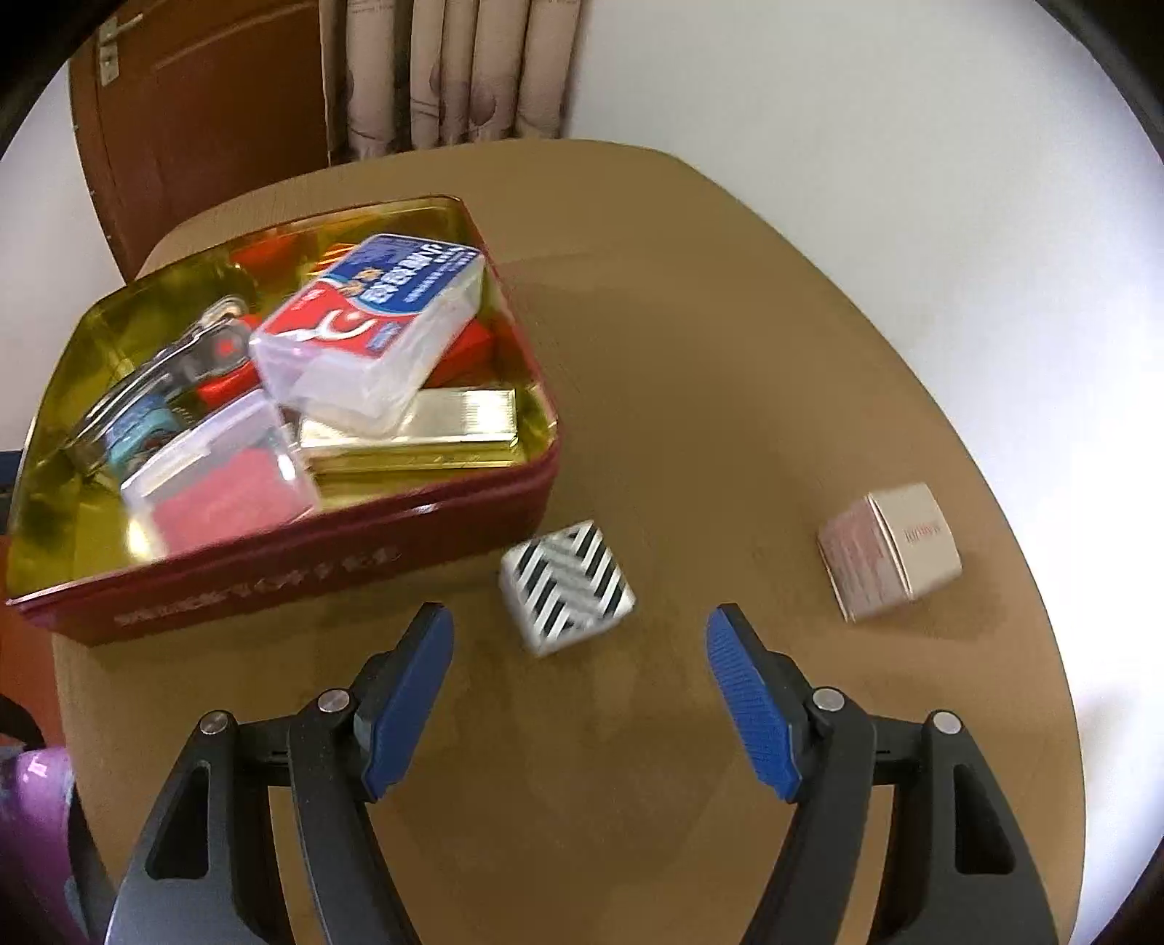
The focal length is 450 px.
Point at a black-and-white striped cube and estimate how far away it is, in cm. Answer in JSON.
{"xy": [568, 595], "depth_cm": 13.2}
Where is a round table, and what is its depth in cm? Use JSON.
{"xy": [727, 363], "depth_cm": 23.5}
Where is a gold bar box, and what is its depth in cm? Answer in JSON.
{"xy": [430, 429], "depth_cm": 14.2}
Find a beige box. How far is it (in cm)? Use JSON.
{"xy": [891, 552], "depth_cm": 14.3}
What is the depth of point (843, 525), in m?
0.167
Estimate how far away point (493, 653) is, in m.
0.145
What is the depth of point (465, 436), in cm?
14.3
